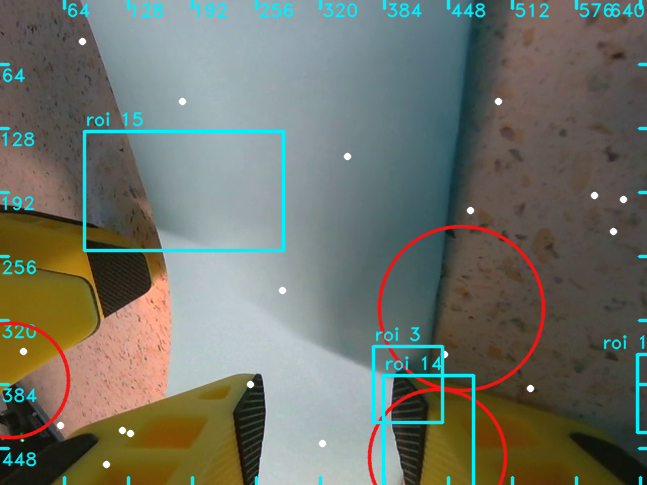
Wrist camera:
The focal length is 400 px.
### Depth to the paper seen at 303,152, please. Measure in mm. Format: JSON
{"answer_mm": 91}

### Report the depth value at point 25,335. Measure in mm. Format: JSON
{"answer_mm": 90}

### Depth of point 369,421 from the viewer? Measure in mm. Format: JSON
{"answer_mm": 102}

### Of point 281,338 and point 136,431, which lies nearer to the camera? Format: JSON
{"answer": "point 136,431"}

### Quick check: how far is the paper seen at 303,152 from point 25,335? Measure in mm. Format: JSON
{"answer_mm": 76}

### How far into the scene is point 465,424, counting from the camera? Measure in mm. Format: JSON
{"answer_mm": 66}

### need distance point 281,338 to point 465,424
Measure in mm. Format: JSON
{"answer_mm": 61}

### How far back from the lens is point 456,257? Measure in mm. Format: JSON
{"answer_mm": 76}

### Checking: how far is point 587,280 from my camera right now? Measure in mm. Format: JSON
{"answer_mm": 63}

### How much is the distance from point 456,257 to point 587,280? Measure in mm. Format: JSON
{"answer_mm": 22}

